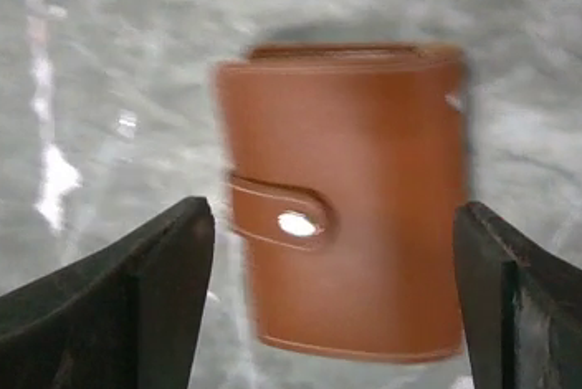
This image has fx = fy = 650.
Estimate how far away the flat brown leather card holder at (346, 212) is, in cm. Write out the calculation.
True size ≈ 10.7 cm
Opposite edges: (341, 44), (346, 358)
Apparent size = √((346 − 341)² + (358 − 44)²) = 314 px
Depth = focal length × true size ÷ apparent size = 650 × 10.7 ÷ 314 = 22.1 cm
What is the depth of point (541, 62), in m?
0.199
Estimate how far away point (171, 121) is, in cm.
23.6
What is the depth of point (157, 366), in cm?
10.5
